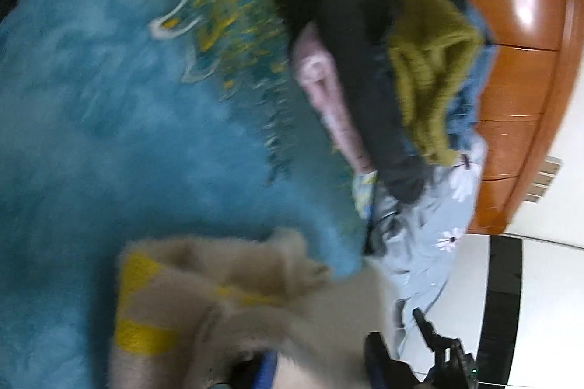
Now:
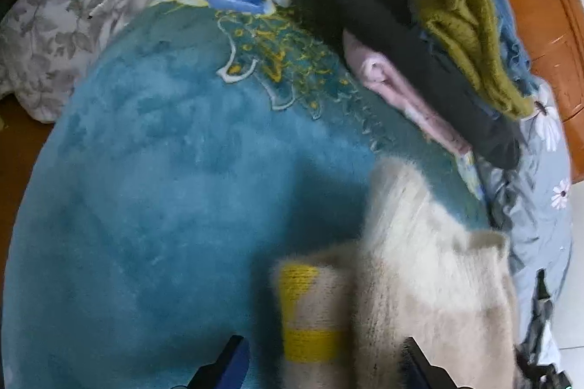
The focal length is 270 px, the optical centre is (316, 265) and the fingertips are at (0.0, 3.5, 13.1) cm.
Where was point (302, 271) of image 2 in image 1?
[145, 265]
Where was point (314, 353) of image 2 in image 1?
[141, 347]
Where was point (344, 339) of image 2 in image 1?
[176, 340]
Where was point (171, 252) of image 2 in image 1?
[32, 212]
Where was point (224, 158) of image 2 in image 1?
[111, 120]
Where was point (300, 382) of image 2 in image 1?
[124, 370]
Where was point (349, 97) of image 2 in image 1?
[271, 86]
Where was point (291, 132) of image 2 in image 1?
[189, 107]
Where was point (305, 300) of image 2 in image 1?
[141, 295]
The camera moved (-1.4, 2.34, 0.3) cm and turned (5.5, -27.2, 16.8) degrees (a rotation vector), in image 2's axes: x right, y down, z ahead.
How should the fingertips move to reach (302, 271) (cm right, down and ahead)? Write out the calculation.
Match in image 1: (145, 265)
Lens distortion: too large to triangulate
Depth ≈ 12.4 cm
Right of the camera = (x - centre x) * depth / focal length = (302 - 316) * 12.4 / 270 = -0.6 cm
Down from the camera = (y - centre y) * depth / focal length = (271 - 265) * 12.4 / 270 = 0.3 cm
Offset = (right, down, depth) - fingertips = (-0.6, 0.3, 12.4) - (0.0, 3.5, 13.1) = (-0.6, -3.2, -0.7) cm
Is that point where the fingertips would close? no
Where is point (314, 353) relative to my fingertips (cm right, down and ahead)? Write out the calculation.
Match in image 1: (141, 347)
Lens distortion: too large to triangulate
Depth ≈ 12.2 cm
Right of the camera = (x - centre x) * depth / focal length = (314 - 316) * 12.2 / 270 = -0.1 cm
Down from the camera = (y - centre y) * depth / focal length = (353 - 265) * 12.2 / 270 = 4.0 cm
Offset = (right, down, depth) - fingertips = (-0.1, 4.0, 12.2) - (0.0, 3.5, 13.1) = (-0.1, 0.5, -0.9) cm
Is that point where the fingertips would close? yes
